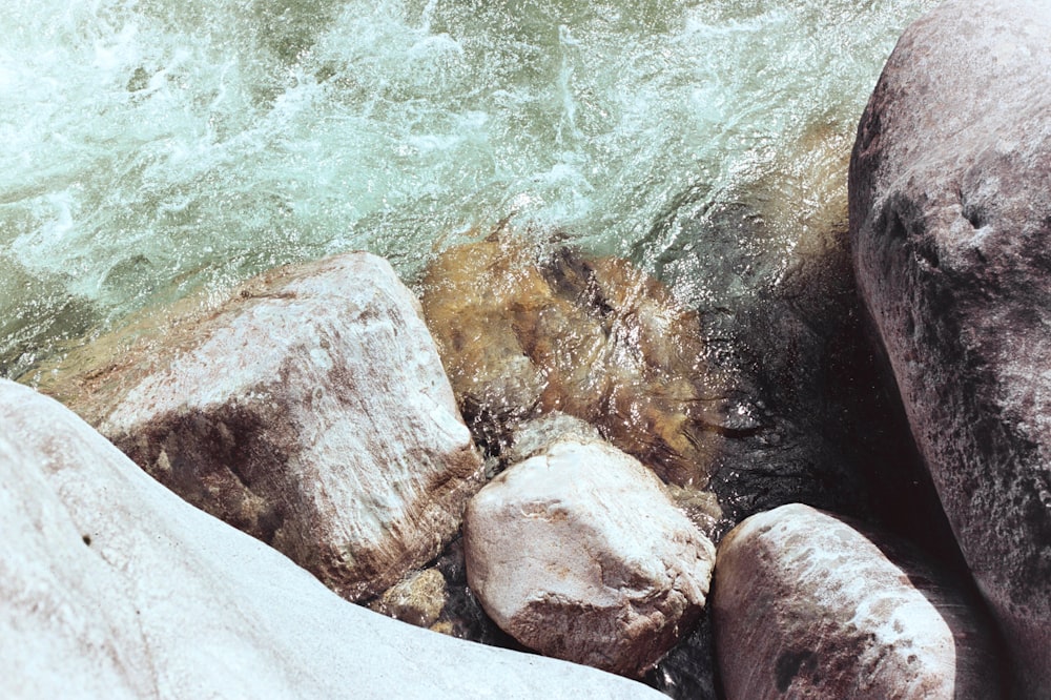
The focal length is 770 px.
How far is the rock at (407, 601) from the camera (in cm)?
324.0
